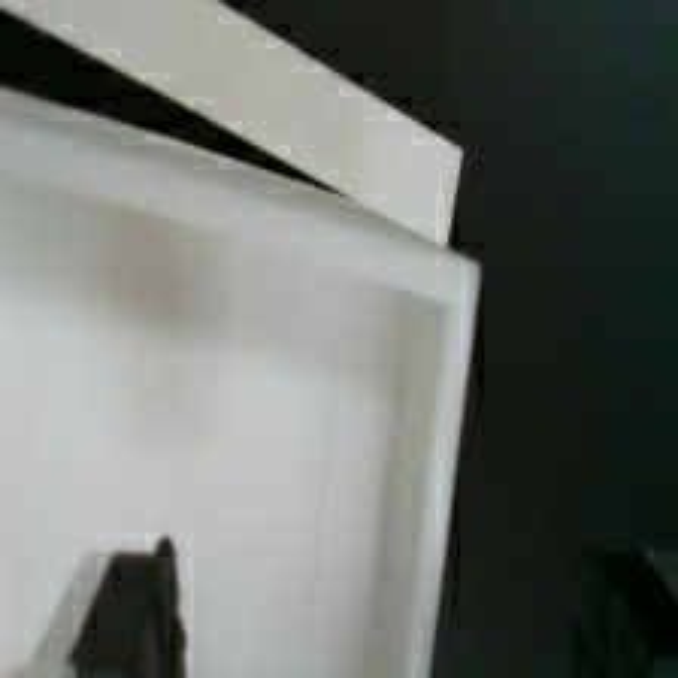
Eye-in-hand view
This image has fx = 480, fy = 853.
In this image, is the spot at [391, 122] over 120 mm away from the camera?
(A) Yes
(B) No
(A)
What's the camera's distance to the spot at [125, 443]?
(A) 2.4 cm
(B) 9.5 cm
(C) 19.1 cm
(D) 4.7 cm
(B)
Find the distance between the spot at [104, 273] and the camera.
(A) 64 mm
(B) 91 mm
(B)
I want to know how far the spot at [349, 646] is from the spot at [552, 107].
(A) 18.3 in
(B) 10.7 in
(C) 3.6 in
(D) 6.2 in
(D)
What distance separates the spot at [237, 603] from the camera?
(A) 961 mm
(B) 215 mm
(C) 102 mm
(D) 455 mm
(C)
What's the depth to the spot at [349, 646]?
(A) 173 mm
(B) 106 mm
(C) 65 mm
(B)
